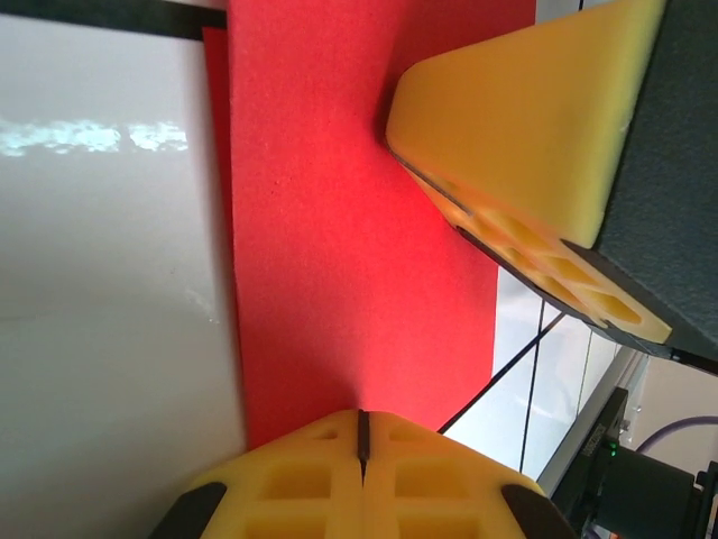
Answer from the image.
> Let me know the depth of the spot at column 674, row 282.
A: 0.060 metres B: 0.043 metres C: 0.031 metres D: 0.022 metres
A
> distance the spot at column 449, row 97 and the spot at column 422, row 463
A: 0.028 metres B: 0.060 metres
B
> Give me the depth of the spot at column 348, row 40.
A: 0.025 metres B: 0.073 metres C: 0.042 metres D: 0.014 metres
B
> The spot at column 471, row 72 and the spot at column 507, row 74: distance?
0.006 metres.
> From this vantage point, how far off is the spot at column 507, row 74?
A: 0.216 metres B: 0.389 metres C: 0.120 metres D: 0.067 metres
D
